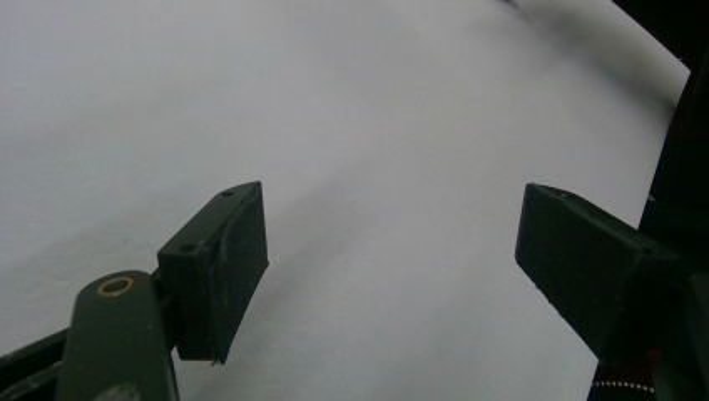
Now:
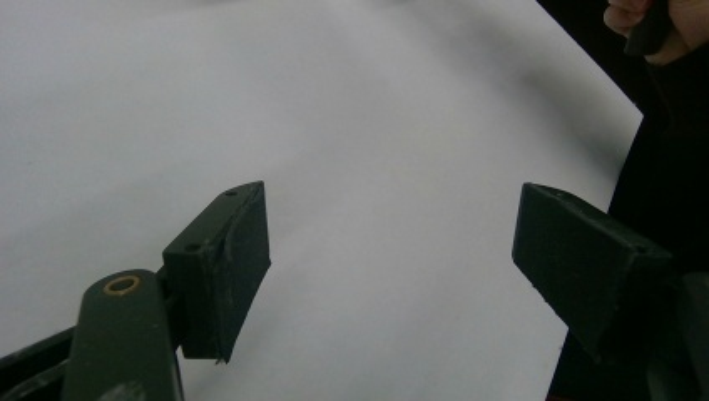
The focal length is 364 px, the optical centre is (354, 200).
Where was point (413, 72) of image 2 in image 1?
[445, 26]
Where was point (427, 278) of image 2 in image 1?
[474, 214]
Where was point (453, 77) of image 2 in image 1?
[486, 32]
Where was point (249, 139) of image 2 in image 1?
[291, 82]
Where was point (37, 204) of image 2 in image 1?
[103, 132]
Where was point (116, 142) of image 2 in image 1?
[169, 81]
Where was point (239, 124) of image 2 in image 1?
[281, 68]
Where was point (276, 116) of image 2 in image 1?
[315, 62]
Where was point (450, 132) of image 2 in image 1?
[487, 82]
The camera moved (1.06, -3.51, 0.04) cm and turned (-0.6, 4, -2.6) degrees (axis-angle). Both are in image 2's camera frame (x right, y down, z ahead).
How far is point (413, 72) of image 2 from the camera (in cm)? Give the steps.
In image 1: (445, 26)
Lens distortion: small
Without the rotation = (445, 26) rotated by (0.6, -4, 2.6) degrees = (427, 28)
Parallax in y = 28 - 72 = -44 px
Pixels from centre = 28 - 200 = -172 px
Depth = (focal length * move down - pixels from centre * move ahead) / parallax = (364 * (-3.51) - (-172) * 0.04) / (-44) = (-1277.64 - (-6.88)) / (-44) = -1270.76 / (-44) = 28.9 cm
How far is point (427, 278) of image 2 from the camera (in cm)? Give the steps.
In image 1: (474, 214)
Lens distortion: small
Without the rotation = (474, 214) rotated by (0.6, -4, 2.6) degrees = (446, 215)
Parallax in y = 215 - 278 = -63 px
Pixels from centre = 215 - 200 = 15 px
Depth = (focal length * move down - pixels from centre * move ahead) / parallax = (364 * (-3.51) - 15 * 0.04) / (-63) = (-1277.64 - 0.6) / (-63) = -1278.24 / (-63) = 20.3 cm
